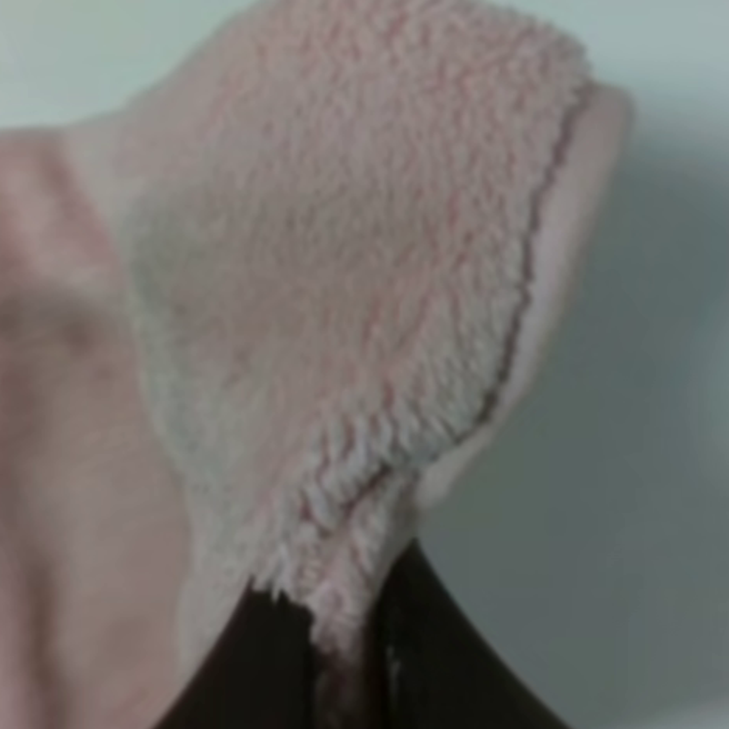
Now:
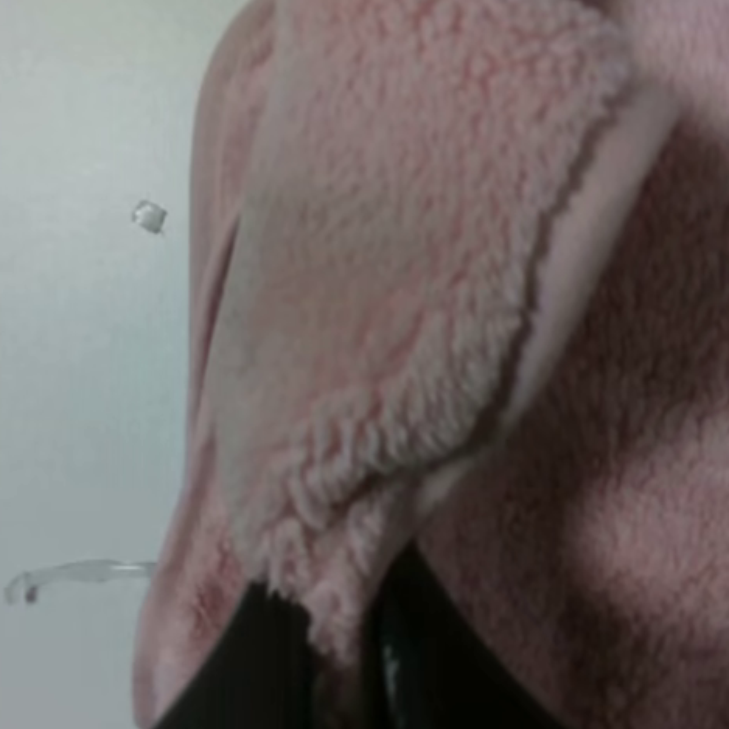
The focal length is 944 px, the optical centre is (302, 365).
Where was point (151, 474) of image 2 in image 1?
out of view
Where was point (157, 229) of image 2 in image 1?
out of view
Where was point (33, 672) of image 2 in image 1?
out of view
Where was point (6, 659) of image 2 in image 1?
out of view
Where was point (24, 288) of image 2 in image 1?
out of view
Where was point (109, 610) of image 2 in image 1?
out of view
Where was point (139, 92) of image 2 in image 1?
out of view
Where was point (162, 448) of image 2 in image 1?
out of view
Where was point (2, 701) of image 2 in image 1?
out of view
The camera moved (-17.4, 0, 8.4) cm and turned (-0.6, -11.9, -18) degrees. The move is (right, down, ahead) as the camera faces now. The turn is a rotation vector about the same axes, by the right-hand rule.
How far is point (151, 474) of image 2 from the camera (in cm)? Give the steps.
Match in image 1: out of view, so can't triangulate
Estimated depth: about 20.6 cm
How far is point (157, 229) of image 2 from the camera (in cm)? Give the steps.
Match in image 1: out of view, so can't triangulate
Estimated depth: about 20.3 cm
